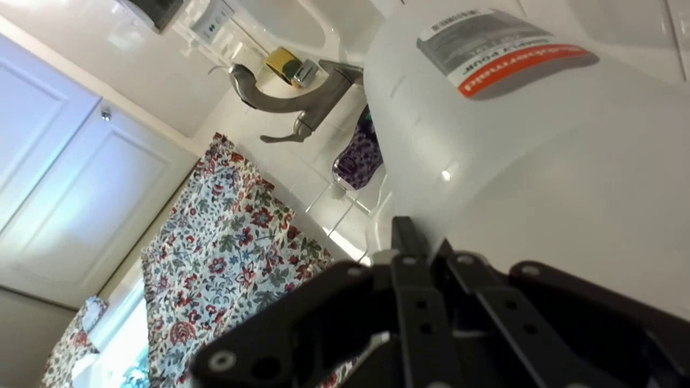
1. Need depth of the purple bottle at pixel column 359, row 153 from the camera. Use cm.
63.1 cm
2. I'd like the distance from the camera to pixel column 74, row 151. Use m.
1.674 m
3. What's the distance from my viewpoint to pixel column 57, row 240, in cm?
178.2 cm
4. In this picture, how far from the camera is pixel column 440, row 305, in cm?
9.7 cm
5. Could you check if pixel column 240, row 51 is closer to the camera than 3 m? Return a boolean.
true
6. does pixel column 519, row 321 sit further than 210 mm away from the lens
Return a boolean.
false
